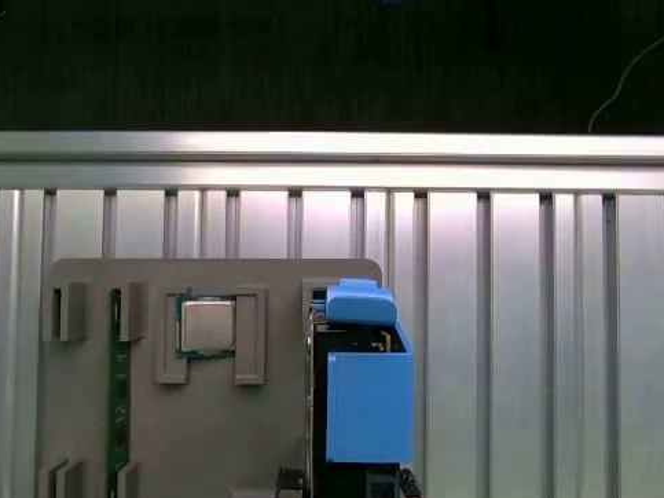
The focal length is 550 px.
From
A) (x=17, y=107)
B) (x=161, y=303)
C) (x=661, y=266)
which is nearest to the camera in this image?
(x=161, y=303)

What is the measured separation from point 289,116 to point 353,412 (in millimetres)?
1095

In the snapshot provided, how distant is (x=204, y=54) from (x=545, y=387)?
1060 mm

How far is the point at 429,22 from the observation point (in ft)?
3.90

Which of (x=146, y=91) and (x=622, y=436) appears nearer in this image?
(x=622, y=436)

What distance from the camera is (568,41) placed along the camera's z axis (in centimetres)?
119.8

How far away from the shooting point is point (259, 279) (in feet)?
1.08

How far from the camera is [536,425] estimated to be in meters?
0.34

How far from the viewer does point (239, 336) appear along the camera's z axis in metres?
0.32

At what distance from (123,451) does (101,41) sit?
3.611 feet

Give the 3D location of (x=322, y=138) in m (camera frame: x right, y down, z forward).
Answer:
(-0.006, -0.070, 0.348)

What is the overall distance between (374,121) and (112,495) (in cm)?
98.5

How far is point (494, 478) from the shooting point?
0.34 m

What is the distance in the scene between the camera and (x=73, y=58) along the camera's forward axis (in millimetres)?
1173

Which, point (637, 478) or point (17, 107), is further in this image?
point (17, 107)

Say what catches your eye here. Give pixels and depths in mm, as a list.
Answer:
- memory stick [118,406]: 316 mm
- fixture [191,473]: 324 mm
- processor chip [206,328]: 321 mm

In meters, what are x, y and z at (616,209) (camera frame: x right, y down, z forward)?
(0.180, -0.025, 0.350)

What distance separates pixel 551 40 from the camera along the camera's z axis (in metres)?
1.20
